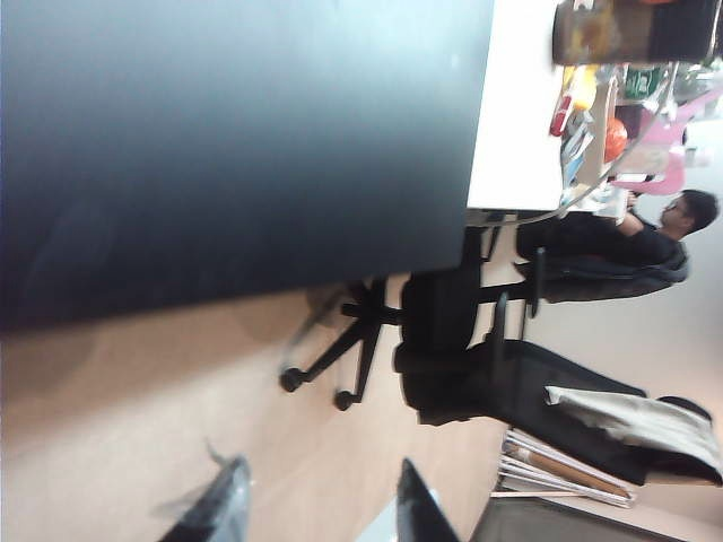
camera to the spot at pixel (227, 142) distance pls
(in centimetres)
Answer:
12.0 cm
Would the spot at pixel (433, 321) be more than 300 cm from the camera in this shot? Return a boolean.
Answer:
False
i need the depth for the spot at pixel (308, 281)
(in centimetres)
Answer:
15.3 cm
